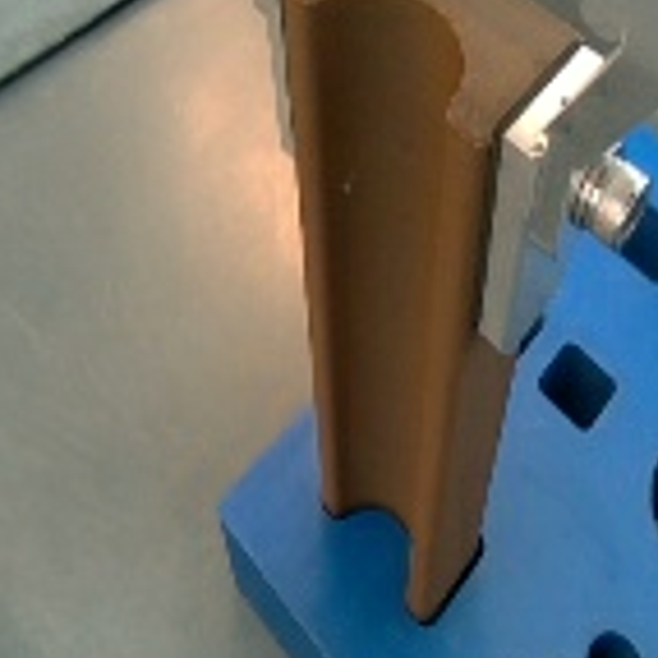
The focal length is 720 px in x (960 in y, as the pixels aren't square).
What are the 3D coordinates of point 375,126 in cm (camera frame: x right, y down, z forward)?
(0.9, -2.9, 13.9)

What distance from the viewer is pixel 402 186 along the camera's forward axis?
0.469ft

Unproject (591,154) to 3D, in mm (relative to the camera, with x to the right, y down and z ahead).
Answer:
(39, -19, 105)

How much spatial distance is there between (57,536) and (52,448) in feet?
0.104

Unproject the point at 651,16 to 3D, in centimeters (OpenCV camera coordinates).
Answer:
(4.2, -3.1, 9.1)

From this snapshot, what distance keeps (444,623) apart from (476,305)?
4.83 inches

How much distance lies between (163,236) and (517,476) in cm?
20.5

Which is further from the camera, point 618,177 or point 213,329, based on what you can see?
point 213,329

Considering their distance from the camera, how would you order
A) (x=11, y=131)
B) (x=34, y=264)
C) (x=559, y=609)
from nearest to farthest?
(x=559, y=609), (x=34, y=264), (x=11, y=131)

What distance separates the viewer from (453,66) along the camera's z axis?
4.74 inches

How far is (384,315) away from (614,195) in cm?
6.9

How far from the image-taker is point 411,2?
0.122 meters

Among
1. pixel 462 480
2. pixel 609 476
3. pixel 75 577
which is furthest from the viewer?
pixel 75 577

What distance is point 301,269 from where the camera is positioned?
0.357 meters

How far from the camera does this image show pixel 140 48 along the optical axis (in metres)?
0.435

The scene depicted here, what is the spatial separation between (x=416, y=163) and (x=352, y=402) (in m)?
0.068

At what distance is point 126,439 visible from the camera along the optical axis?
1.041ft

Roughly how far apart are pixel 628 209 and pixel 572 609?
149 mm

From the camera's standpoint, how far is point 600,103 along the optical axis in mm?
101

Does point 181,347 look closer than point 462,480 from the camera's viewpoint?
No

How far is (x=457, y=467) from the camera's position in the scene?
0.163 meters

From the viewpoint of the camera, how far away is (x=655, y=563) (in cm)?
23.2

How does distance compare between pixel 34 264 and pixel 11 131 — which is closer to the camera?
pixel 34 264
